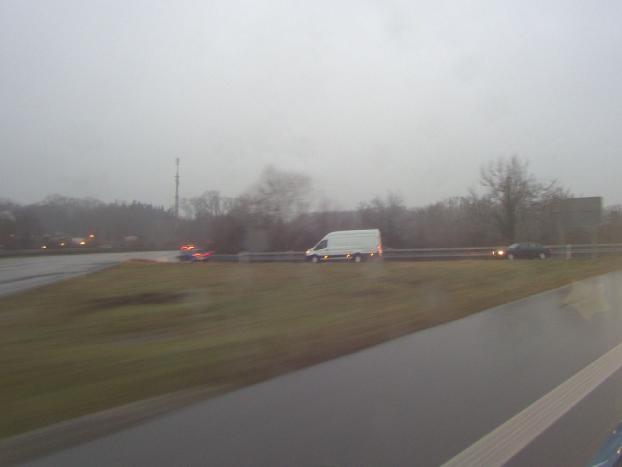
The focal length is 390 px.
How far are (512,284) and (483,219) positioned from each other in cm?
3522

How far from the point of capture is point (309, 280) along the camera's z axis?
45.8 ft

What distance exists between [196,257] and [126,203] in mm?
8507

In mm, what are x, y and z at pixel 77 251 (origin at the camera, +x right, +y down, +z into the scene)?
(-35668, 2582, 60614)

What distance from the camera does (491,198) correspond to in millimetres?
44329

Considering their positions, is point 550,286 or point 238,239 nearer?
point 550,286

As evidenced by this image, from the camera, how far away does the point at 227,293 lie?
11.2 meters

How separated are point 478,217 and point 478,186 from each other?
147 inches

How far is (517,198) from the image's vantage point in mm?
42248

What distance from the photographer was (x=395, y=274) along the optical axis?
49.0 ft

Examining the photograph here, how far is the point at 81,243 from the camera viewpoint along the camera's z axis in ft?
201

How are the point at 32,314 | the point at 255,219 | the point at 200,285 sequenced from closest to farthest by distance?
the point at 32,314 → the point at 200,285 → the point at 255,219

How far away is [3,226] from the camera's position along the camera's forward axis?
163 ft

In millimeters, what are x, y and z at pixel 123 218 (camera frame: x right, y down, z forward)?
(-17596, -1333, 36914)

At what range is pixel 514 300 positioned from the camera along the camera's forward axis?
879cm

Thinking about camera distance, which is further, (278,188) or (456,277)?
(278,188)

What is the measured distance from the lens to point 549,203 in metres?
38.2

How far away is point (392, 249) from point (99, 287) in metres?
25.1

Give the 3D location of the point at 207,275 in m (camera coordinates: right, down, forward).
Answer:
(-4.81, 1.87, 18.21)

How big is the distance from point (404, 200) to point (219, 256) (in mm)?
22127

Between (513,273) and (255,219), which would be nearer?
(513,273)

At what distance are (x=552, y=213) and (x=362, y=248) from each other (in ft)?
79.7

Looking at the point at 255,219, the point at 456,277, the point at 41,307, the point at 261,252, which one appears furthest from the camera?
the point at 255,219
